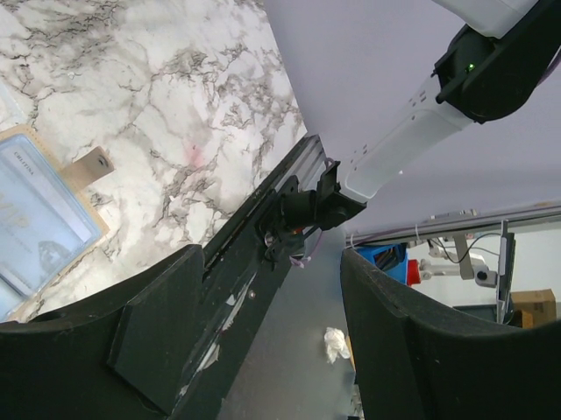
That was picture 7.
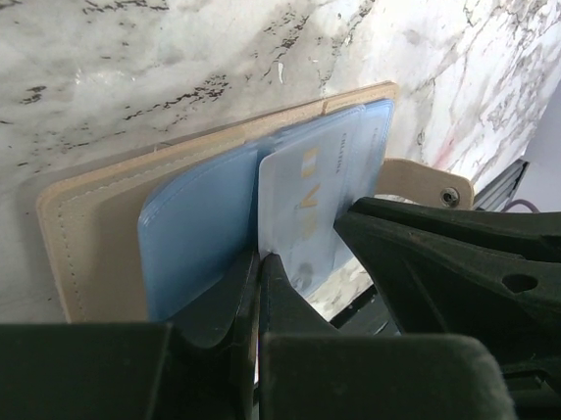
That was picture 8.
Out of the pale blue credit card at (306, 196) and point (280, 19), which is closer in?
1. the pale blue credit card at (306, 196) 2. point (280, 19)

2

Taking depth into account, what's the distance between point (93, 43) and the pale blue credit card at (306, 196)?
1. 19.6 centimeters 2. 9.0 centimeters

2

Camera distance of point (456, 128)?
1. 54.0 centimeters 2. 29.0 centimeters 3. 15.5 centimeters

2

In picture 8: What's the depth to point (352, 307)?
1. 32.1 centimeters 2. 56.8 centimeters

1

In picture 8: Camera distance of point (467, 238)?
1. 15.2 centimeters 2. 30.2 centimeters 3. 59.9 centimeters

1

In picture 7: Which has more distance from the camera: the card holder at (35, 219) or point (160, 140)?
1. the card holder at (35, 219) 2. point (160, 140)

2

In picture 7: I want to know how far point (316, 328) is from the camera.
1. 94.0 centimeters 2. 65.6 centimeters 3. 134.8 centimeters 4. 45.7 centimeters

2

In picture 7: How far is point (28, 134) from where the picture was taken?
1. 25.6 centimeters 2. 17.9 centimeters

1

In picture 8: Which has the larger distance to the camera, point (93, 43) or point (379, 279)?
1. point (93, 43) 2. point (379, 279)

2

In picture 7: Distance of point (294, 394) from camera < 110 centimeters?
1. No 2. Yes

2

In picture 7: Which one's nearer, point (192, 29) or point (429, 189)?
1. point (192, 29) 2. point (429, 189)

1

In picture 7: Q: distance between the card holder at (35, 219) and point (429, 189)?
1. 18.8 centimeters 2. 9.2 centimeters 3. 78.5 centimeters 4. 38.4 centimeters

3

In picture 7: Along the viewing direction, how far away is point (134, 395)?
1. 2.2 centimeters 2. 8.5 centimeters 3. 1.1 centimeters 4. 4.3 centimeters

2

